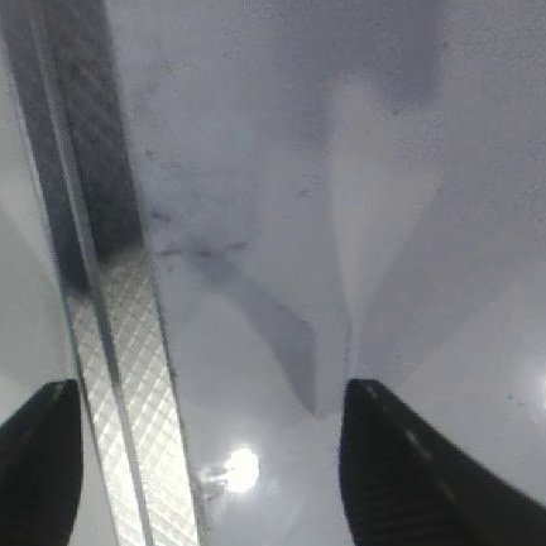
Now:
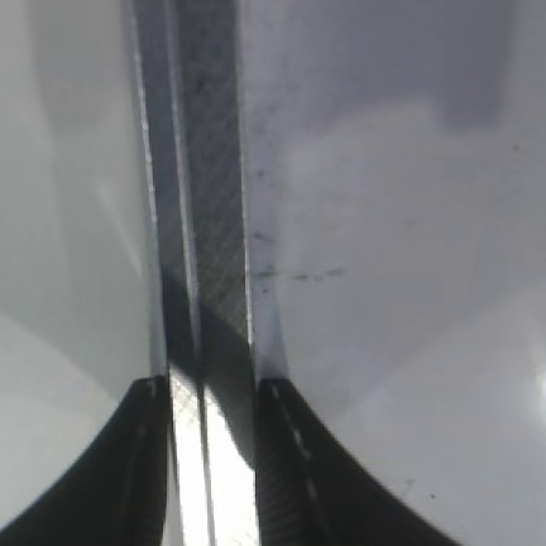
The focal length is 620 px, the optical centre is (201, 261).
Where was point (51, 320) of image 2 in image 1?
out of view
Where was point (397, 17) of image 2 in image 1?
[272, 5]
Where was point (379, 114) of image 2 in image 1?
[267, 97]
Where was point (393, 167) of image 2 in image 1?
[286, 147]
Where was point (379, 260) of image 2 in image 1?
[283, 237]
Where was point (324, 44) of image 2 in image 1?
[207, 34]
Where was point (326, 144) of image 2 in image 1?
[220, 128]
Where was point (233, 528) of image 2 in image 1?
[168, 508]
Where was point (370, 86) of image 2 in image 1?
[255, 71]
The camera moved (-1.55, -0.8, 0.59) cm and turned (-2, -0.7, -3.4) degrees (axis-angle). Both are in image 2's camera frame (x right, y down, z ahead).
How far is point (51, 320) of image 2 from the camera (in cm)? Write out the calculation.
Same point in image 1: out of view, so can't triangulate
Estimated depth ≈ 11.8 cm
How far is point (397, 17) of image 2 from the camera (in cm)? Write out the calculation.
Same point in image 1: (272, 5)
Lens distortion: small
Corrected for the turn = (272, 5) rotated by (2, 0.7, 3.4) degrees = (297, -16)
Shift in x = 297 - 397 = -100 px
Pixels from centre = 297 - 201 = 96 px
Depth = (focal length * move right - pixels from centre * move ahead) / shift = (620 * (-1.55) - 96 * 0.59) / (-100) = (-961 - 56.64) / (-100) = -1017.64 / (-100) = 10.2 cm
